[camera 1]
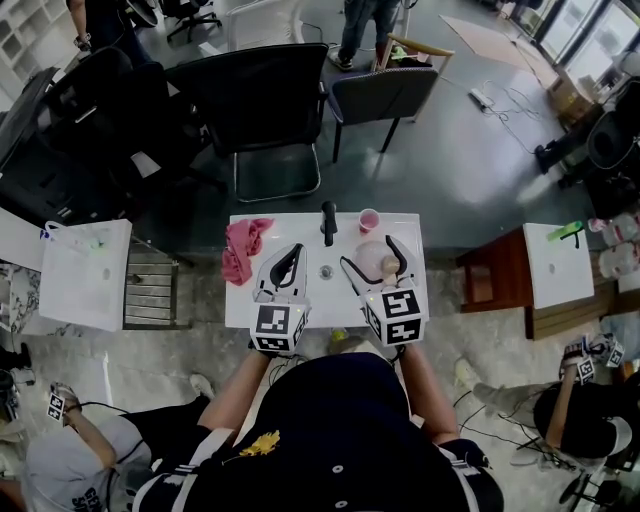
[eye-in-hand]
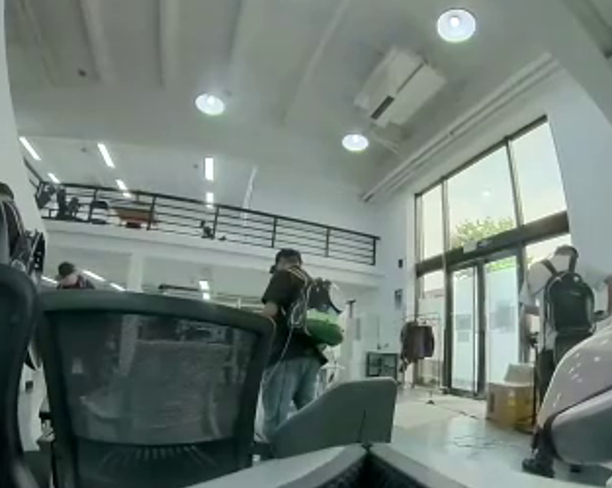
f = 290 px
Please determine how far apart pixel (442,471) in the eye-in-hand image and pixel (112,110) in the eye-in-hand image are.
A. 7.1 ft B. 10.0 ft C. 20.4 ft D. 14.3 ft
C
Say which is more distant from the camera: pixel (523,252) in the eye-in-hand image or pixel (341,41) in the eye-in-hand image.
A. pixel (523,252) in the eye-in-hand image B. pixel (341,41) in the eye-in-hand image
B
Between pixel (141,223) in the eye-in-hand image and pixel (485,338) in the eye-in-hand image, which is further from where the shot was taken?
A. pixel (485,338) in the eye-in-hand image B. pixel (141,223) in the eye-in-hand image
B
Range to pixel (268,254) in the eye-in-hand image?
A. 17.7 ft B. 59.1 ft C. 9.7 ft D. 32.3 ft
A
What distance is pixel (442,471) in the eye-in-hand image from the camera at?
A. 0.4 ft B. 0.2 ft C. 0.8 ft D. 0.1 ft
B
